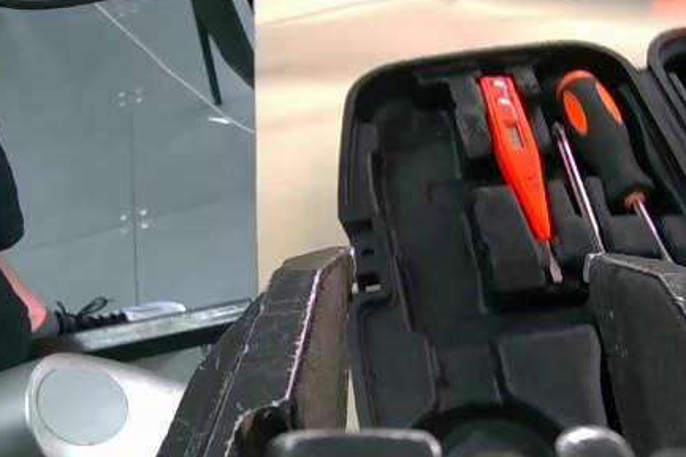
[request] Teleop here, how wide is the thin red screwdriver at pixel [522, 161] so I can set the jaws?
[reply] 2.1 cm
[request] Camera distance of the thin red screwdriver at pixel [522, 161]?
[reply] 27.2 cm
